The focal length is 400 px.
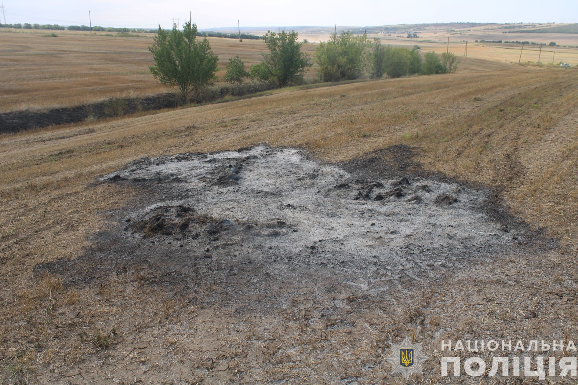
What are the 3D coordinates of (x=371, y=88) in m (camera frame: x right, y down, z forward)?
(6.12, -7.68, 29.59)

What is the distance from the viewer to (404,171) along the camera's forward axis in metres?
10.6

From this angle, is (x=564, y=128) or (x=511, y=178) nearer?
(x=511, y=178)

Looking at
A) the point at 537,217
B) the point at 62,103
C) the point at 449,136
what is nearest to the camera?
the point at 537,217

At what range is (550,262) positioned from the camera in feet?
19.8

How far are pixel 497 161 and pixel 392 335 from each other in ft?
26.6

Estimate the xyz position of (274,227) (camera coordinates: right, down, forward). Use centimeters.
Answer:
(-28, 66, 757)

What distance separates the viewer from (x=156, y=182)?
10.5 m

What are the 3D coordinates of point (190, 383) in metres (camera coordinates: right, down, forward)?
(-1.01, 1.96, 4.11)

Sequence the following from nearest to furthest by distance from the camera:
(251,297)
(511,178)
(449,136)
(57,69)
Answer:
(251,297) → (511,178) → (449,136) → (57,69)

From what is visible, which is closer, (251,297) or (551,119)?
(251,297)

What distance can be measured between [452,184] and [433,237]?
2939mm

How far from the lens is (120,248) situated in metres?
7.16

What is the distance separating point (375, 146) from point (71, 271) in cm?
953

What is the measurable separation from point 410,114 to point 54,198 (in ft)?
47.0

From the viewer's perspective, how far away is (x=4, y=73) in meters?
37.9

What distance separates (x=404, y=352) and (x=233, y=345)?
1918 mm

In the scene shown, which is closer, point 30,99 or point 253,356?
point 253,356

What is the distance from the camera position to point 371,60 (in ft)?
174

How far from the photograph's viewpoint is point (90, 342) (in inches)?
189

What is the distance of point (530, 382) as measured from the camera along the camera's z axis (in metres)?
3.95

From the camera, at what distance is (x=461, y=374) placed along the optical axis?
13.4 ft

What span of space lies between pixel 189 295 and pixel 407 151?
349 inches
